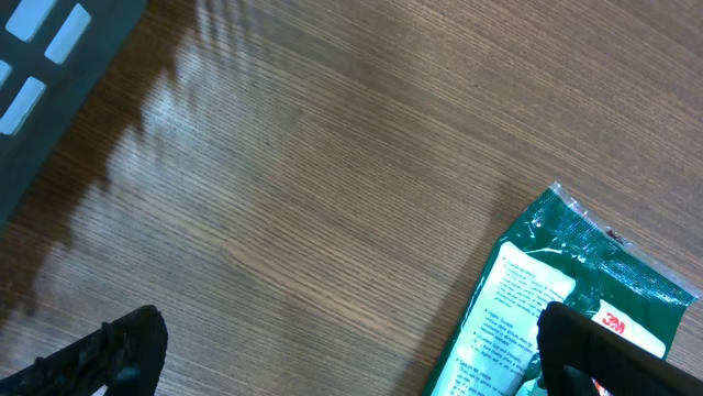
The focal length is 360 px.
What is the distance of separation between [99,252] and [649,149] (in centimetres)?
36.9

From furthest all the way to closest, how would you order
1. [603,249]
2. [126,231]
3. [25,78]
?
[603,249] > [126,231] > [25,78]

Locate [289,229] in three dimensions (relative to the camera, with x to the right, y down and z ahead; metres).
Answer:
(-0.038, 0.018, 0.215)

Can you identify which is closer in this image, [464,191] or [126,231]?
[126,231]

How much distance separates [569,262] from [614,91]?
132mm

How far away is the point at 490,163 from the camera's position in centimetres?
23.8

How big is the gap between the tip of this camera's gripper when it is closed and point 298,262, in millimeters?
123

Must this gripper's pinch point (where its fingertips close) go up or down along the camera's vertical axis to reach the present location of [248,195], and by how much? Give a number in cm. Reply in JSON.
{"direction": "up", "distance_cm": 3.6}

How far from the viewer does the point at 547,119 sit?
24.7 cm

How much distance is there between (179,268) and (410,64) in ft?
0.63

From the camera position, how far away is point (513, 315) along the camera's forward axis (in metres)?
0.22

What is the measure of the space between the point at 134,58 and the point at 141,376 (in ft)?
0.64

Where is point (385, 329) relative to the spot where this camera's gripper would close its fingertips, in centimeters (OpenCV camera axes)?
(2.1, 4.6, 12.4)

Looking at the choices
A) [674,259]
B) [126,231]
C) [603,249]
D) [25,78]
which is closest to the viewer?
[25,78]

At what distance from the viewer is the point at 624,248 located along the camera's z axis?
9.38 inches

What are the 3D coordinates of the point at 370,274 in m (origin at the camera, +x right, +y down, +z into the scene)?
(0.011, 0.046, 0.220)

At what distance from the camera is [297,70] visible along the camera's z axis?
22.4 centimetres

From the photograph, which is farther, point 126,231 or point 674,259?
point 674,259

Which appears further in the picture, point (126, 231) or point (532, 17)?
point (532, 17)

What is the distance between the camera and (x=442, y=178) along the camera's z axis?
23.3cm

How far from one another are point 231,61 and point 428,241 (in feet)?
0.55

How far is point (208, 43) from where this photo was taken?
21.7cm

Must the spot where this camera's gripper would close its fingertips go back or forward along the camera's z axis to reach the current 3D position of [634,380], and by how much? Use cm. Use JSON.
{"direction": "back", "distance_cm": 3.1}

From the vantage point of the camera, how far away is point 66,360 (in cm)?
6.5

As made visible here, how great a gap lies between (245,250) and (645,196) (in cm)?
27.9

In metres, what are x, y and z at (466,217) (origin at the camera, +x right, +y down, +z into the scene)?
(0.074, 0.012, 0.233)

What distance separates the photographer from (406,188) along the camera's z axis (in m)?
0.23
